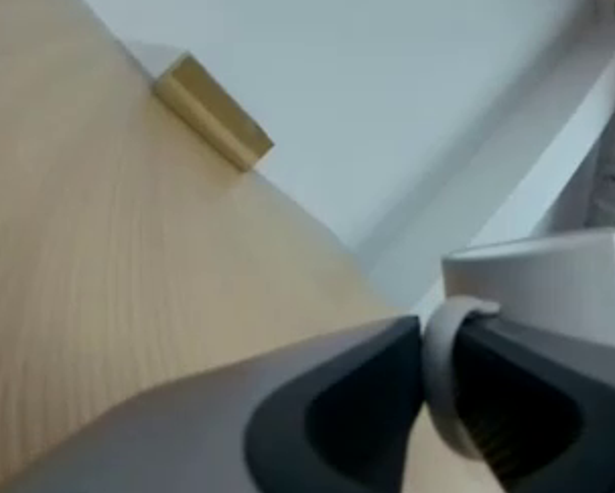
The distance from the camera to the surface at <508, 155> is 38.2 inches.
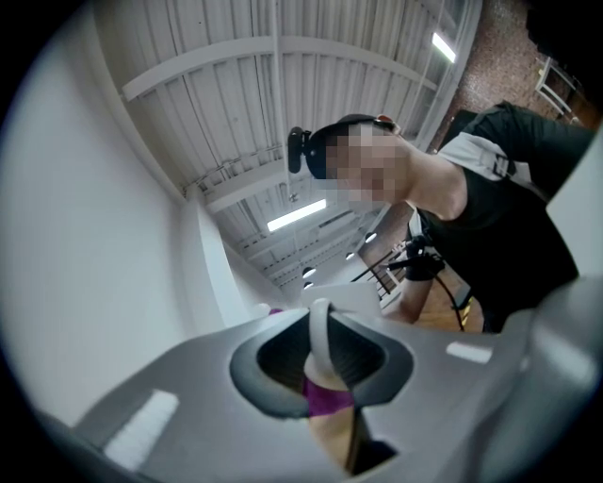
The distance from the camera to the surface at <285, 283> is 204.8 inches.
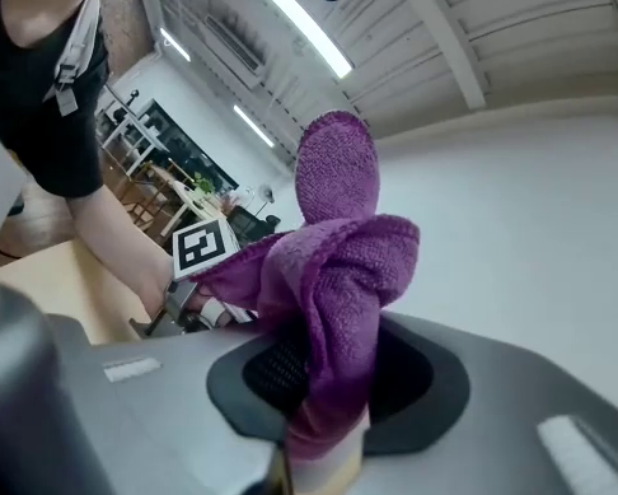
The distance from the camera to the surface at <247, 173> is 167.4 inches.
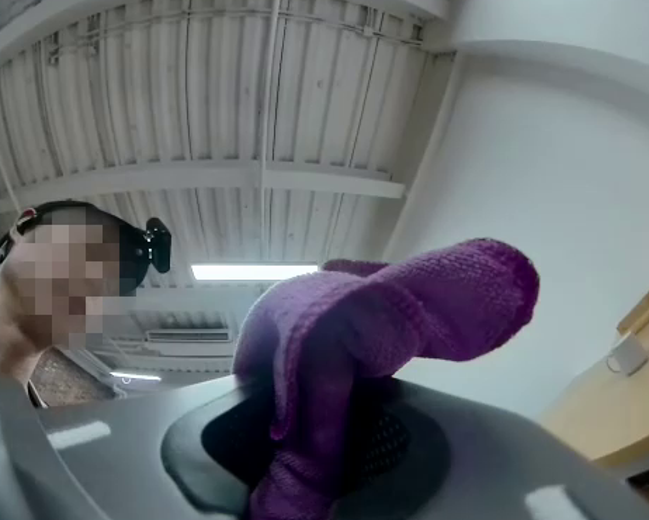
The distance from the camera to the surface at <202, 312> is 116.9 inches.
